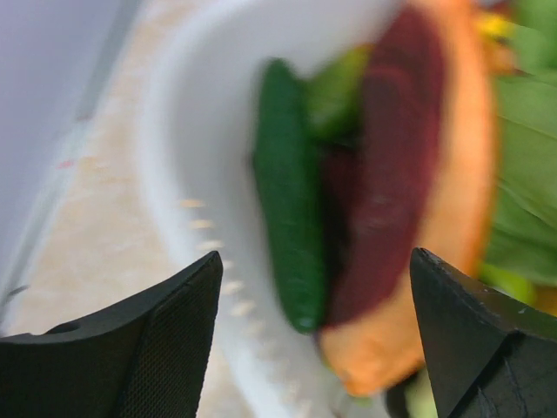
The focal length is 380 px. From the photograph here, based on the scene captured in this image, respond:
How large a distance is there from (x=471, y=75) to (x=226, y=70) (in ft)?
0.45

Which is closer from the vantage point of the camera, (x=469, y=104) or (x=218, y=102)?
(x=469, y=104)

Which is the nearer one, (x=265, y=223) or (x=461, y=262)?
(x=461, y=262)

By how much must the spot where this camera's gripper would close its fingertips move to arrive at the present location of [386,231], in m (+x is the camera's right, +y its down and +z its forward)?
(0.045, -0.007, 0.057)

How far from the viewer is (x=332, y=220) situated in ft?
0.86

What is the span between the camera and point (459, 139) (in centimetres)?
19.3

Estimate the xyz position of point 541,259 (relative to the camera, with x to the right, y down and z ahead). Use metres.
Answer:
(0.150, 0.029, 0.198)

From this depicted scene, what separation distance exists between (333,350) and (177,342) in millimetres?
128

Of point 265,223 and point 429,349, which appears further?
point 265,223

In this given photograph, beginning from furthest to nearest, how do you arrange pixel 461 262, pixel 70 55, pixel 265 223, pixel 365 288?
pixel 70 55
pixel 265 223
pixel 365 288
pixel 461 262

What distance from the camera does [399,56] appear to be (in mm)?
224

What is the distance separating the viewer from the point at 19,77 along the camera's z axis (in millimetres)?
345

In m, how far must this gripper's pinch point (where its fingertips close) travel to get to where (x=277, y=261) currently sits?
0.08

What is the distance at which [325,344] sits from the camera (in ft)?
0.70

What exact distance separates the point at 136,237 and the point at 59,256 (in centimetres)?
7.5

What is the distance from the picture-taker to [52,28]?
13.86 inches

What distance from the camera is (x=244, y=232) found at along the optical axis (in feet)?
0.77

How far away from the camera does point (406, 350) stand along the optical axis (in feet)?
0.62

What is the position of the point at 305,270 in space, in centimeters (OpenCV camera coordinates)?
(1.6, 3.6, 22.1)

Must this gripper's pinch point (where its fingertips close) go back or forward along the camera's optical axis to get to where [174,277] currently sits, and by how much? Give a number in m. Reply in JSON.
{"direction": "back", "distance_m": 0.030}

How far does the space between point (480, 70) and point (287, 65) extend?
4.73 inches

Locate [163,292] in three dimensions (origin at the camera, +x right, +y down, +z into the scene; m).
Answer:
(-0.030, 0.022, 0.103)

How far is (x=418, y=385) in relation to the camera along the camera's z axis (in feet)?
0.70

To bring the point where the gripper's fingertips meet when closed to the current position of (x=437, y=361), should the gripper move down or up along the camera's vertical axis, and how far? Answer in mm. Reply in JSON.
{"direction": "down", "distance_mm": 28}

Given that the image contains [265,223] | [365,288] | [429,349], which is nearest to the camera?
[429,349]

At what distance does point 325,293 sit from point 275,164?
3.36 inches

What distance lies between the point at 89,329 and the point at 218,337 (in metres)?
0.11
